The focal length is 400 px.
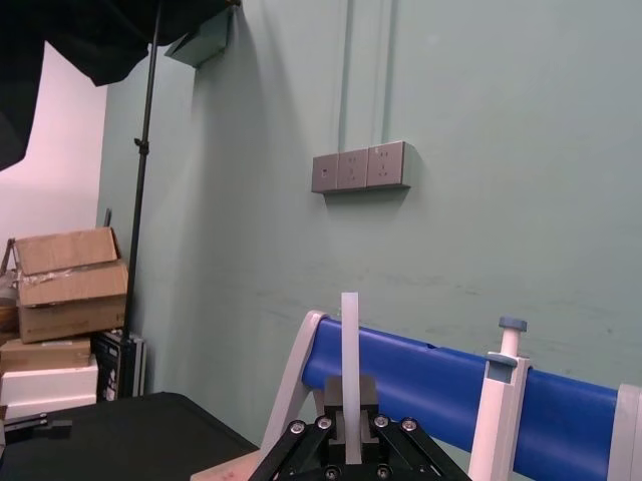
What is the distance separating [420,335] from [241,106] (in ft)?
3.133

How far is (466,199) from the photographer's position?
0.716 meters

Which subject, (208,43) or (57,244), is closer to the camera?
(208,43)

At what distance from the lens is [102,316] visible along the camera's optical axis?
175.2 cm

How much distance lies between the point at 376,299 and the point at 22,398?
1475 mm

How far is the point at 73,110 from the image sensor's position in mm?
2374

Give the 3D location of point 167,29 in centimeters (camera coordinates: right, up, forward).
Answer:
(-51.1, 70.5, 126.7)

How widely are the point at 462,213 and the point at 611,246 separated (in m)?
0.233

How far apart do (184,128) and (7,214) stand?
4.593 ft

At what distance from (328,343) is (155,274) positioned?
5.030 ft

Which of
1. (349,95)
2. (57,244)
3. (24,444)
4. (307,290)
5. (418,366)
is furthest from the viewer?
(57,244)

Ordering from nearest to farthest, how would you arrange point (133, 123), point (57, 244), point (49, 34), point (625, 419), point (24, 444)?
1. point (625, 419)
2. point (24, 444)
3. point (49, 34)
4. point (57, 244)
5. point (133, 123)

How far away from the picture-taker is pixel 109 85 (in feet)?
8.103

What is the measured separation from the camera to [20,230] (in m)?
2.266

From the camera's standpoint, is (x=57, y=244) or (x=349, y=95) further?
(x=57, y=244)

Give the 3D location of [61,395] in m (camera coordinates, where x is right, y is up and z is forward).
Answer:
(-1.037, -0.586, 1.542)

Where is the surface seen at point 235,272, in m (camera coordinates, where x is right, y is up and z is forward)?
(-0.287, -0.081, 1.267)

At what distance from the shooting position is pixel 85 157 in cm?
242.5

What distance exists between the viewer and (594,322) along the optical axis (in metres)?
0.563

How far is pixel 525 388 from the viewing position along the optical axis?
275 millimetres

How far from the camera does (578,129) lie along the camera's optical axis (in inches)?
23.45

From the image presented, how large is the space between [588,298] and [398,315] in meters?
0.337

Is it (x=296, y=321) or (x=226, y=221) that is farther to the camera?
(x=226, y=221)
